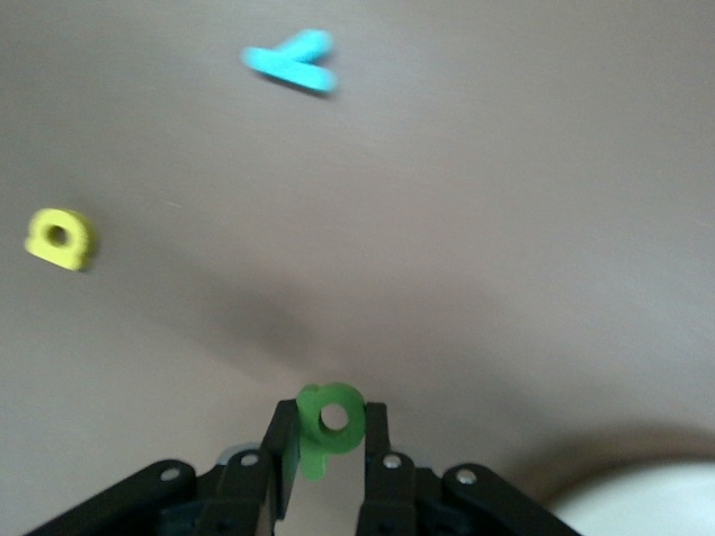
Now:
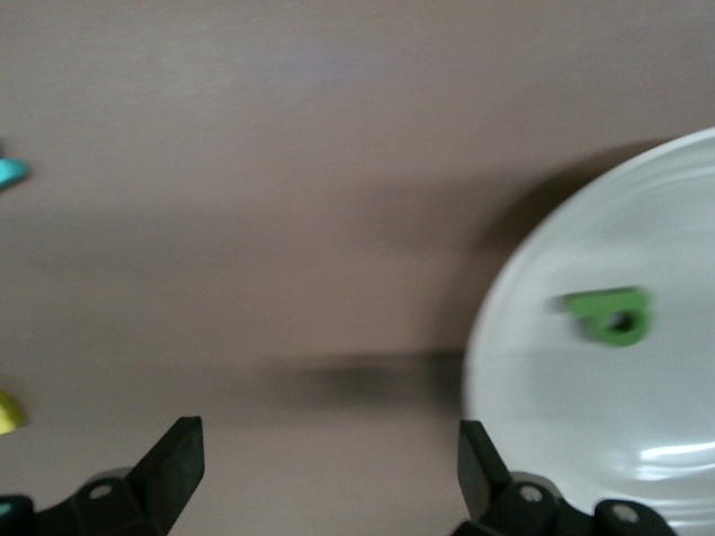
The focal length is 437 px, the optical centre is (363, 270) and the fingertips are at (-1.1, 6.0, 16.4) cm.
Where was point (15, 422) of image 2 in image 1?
[81, 264]
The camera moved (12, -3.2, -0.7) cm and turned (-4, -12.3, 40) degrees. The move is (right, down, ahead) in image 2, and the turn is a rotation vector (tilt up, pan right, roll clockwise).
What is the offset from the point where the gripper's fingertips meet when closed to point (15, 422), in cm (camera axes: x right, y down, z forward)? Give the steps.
In image 1: (81, 264)
Lens distortion: small
With the camera's turn undone = (81, 264) rotated by (4, 12.3, -40) degrees = (239, 372)
Parallax in x = 239 - 15 = 224 px
Pixels from centre = 239 - 363 = -124 px
Depth = (focal length * move right - pixels from centre * move ahead) / parallax = (437 * 12 - (-124) * (-0.7)) / 224 = (5244 - 86.8) / 224 = 5157.2 / 224 = 23.0 cm
Right of the camera ≈ -18.5 cm
Down from the camera ≈ 8.1 cm
Offset = (right, down, depth) - fingertips = (-18.5, 8.1, 23.0) - (-1.1, 6.0, 16.4) = (-17.4, 2.1, 6.6) cm
Between the fingers? no
